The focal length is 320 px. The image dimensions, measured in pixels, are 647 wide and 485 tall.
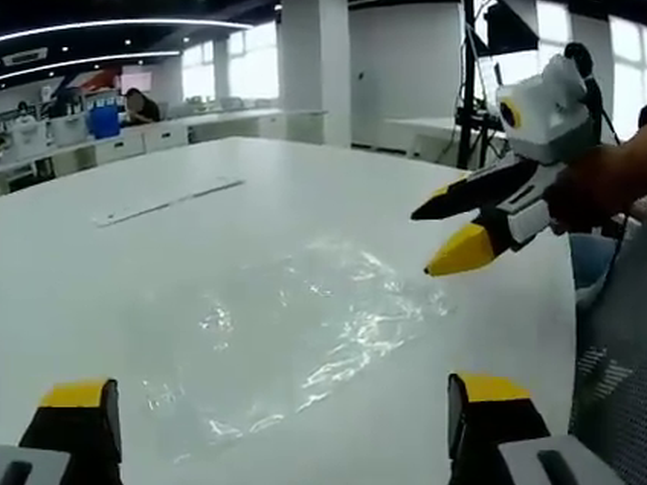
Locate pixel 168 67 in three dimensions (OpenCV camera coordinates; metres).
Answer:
(-3.032, -3.549, 5.282)

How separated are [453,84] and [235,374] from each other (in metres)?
4.46

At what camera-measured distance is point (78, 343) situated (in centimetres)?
19.7

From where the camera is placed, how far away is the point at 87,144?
1648 millimetres

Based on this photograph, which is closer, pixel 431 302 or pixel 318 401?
pixel 318 401

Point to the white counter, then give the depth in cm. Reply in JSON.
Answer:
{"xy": [12, 276], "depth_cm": 26.4}

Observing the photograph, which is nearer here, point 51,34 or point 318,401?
point 318,401

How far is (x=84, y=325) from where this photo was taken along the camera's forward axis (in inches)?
8.55

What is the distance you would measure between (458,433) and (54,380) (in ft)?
0.82

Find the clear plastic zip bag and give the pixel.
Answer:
(296, 330)

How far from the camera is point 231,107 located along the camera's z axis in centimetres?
418.1

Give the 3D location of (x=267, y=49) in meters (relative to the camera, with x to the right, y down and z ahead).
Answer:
(-0.826, -3.150, 4.547)

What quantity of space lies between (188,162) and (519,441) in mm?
915

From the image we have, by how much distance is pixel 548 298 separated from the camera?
0.28m

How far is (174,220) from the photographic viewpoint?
1.449 feet

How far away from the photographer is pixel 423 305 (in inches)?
10.77

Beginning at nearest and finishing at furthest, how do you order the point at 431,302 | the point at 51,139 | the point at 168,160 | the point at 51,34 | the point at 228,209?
the point at 431,302
the point at 228,209
the point at 168,160
the point at 51,139
the point at 51,34

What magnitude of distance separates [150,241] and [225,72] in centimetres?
583.6

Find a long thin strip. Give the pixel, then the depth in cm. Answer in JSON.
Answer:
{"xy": [168, 199], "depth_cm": 52.3}

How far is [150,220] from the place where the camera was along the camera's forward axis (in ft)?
1.44
